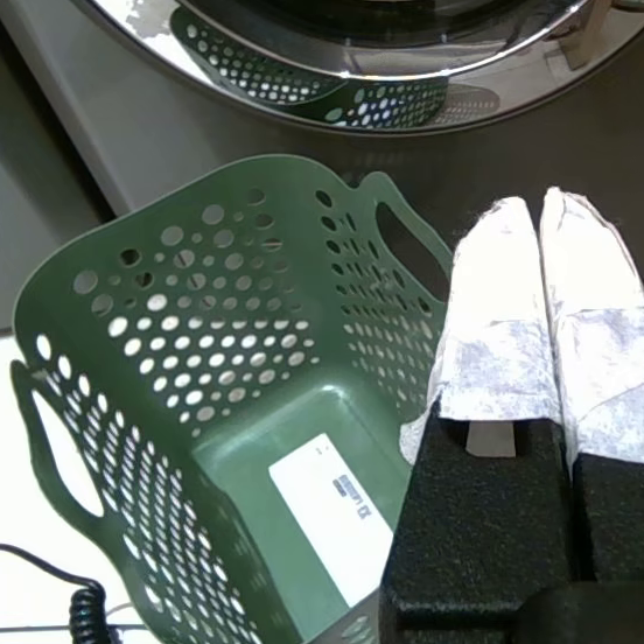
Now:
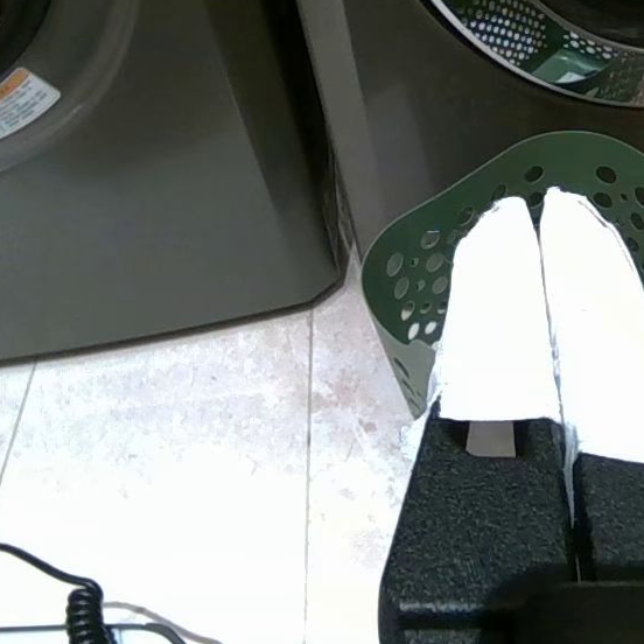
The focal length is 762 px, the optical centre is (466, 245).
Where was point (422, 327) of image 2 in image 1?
[151, 343]
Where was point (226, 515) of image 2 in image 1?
out of view
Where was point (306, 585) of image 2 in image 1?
[42, 591]
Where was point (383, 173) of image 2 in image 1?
[136, 187]
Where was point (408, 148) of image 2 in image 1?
[152, 165]
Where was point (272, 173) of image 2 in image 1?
[32, 184]
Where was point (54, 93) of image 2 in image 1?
out of view
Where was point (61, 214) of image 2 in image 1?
out of view
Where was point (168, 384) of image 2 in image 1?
out of view
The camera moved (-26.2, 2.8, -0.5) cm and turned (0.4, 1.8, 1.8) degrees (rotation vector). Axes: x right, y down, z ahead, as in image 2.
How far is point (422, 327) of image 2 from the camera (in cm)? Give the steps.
In image 1: (151, 343)
Lens distortion: small
Corrected for the turn = (151, 343) rotated by (-0.4, -1.8, -1.8) degrees = (126, 360)
Disparity in x = 126 - 422 = -296 px
Pixels from centre = 126 - 466 = -340 px
Depth = (focal length × move right - pixels from centre × move ahead) / disparity = (762 × (-26.2) - (-340) × (-0.5)) / (-296) = (-19964.4 - 170) / (-296) = -20134.4 / (-296) = 68.0 cm
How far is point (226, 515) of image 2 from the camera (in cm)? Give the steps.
In image 1: out of view, so can't triangulate
Depth by eye ≈ 74.8 cm
